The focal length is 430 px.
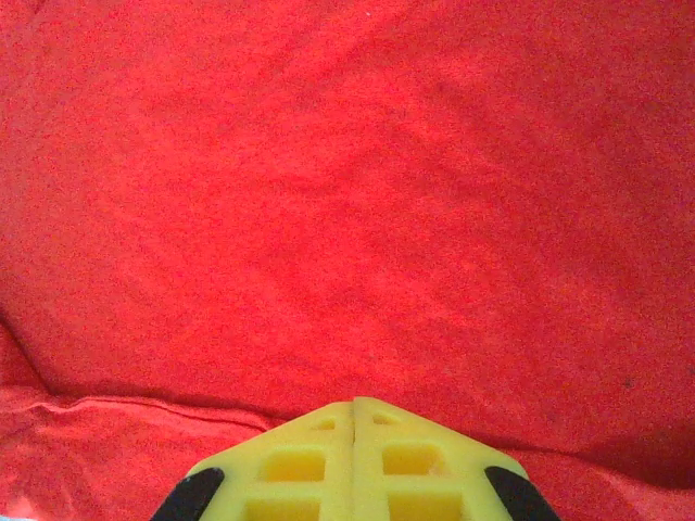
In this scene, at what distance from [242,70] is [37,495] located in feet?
0.981

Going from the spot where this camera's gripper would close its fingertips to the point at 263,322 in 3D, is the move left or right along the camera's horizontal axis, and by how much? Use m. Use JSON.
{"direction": "left", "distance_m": 0.043}

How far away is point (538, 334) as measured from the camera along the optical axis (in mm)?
154

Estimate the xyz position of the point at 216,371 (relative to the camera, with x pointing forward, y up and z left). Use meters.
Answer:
(0.220, -0.058, 0.069)

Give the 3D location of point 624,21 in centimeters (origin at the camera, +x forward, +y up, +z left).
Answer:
(14.2, 8.1, -9.3)

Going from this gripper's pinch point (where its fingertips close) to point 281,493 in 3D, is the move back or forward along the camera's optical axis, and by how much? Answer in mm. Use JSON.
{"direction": "back", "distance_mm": 35}

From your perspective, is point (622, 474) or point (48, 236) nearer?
point (622, 474)

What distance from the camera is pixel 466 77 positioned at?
0.165 m

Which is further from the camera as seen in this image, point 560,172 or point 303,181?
point 303,181

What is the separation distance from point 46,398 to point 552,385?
0.299 metres

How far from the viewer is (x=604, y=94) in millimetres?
144

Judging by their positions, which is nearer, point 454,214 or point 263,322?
point 454,214

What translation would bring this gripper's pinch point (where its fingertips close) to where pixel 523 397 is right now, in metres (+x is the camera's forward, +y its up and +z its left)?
(0.063, -0.015, -0.064)

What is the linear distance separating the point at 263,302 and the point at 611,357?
0.483 feet

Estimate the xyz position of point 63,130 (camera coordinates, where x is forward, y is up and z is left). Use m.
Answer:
(0.284, 0.088, 0.193)

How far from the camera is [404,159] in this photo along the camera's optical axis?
0.578 feet

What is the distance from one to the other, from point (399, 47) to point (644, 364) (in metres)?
0.151

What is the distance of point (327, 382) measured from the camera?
0.629 ft

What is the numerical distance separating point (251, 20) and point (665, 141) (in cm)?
19.0

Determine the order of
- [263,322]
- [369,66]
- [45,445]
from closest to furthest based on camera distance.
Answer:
1. [369,66]
2. [263,322]
3. [45,445]

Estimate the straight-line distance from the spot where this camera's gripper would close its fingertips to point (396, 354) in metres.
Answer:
0.087

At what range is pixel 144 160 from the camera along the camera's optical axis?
0.247m

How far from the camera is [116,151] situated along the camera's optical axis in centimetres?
25.9

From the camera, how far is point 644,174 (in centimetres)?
13.9

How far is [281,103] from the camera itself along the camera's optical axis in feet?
0.668

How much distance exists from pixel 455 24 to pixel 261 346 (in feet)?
0.544

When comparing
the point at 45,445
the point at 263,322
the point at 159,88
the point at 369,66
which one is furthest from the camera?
the point at 45,445
